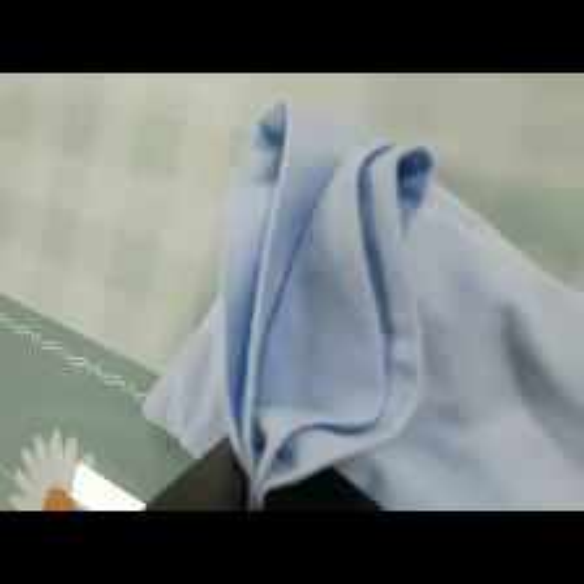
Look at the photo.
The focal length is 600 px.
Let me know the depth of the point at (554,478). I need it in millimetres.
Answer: Estimated at 253 millimetres.
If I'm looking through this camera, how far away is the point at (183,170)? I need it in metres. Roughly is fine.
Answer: The depth is 0.37 metres.
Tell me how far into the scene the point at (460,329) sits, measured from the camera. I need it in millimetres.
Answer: Roughly 271 millimetres.
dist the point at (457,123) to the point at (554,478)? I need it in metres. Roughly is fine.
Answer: My estimate is 0.16 metres.
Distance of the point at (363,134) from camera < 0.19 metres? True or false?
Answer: false
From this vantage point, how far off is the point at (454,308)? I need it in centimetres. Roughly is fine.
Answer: It's about 27 centimetres away.
